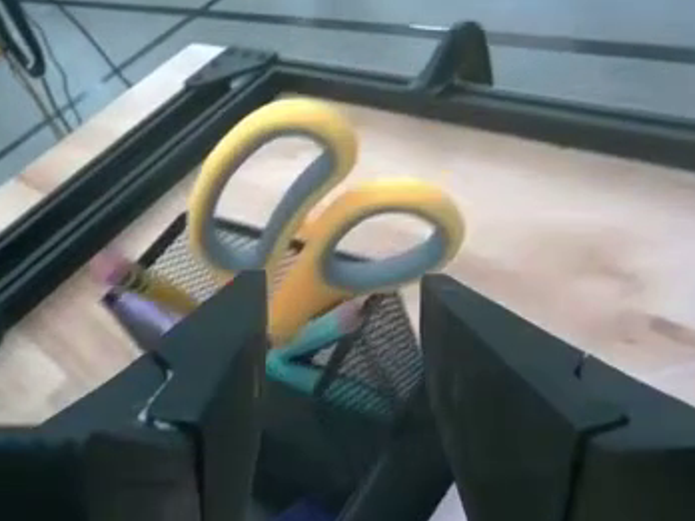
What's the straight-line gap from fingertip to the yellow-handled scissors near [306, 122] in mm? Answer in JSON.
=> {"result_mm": 76}
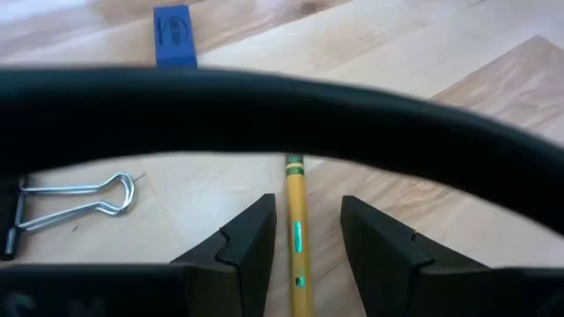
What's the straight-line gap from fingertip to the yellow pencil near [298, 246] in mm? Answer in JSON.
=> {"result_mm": 15}
